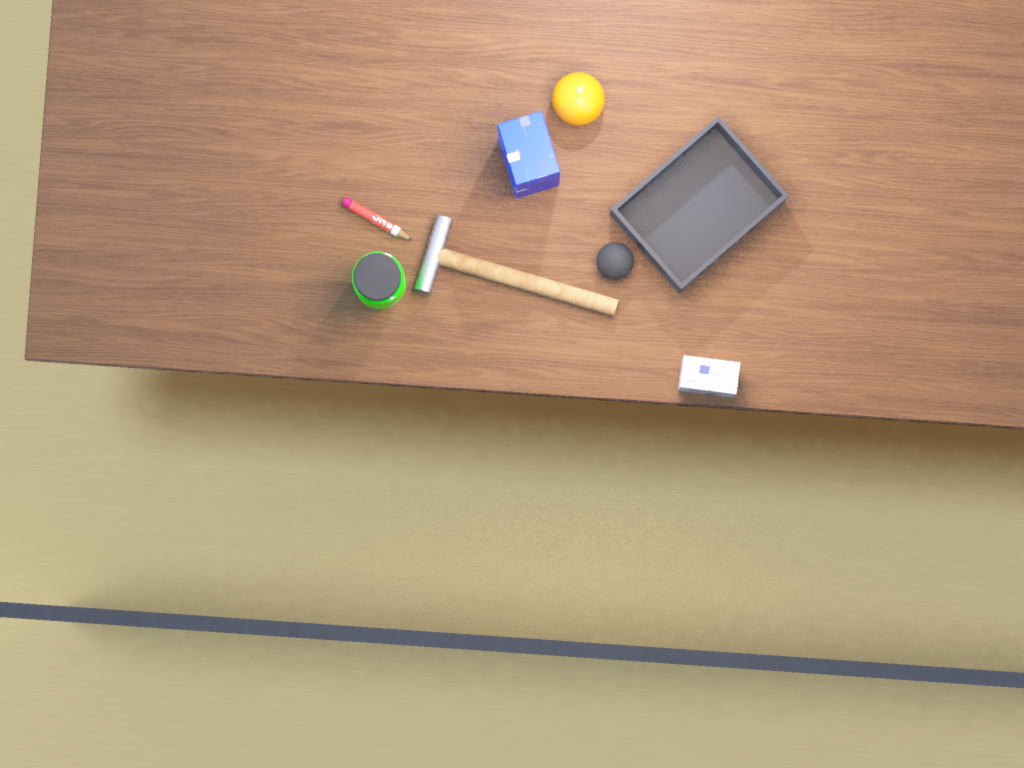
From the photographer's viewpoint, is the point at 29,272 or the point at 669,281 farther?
the point at 29,272

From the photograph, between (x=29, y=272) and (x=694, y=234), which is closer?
(x=694, y=234)

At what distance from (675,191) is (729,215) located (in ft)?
0.279

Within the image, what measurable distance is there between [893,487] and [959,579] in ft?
0.605

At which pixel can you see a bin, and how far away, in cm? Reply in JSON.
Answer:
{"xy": [698, 204], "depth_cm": 539.2}

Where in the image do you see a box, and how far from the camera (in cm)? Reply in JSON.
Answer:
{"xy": [709, 376], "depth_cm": 530.0}

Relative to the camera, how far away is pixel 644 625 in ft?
20.081

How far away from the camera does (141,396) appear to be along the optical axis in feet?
20.171

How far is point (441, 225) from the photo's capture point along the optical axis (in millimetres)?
5367

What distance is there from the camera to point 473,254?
5391mm

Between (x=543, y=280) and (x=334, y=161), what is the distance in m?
0.348

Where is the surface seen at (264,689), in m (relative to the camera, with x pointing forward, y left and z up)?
(6.115, 0.403, -0.498)

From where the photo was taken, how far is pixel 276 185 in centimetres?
539.8

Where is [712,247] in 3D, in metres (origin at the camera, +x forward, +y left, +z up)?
(5.387, -0.288, 0.196)

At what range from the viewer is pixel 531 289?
536.6 cm

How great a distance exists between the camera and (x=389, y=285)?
5272 mm

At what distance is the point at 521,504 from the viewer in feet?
20.127

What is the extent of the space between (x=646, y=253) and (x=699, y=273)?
3.43 inches
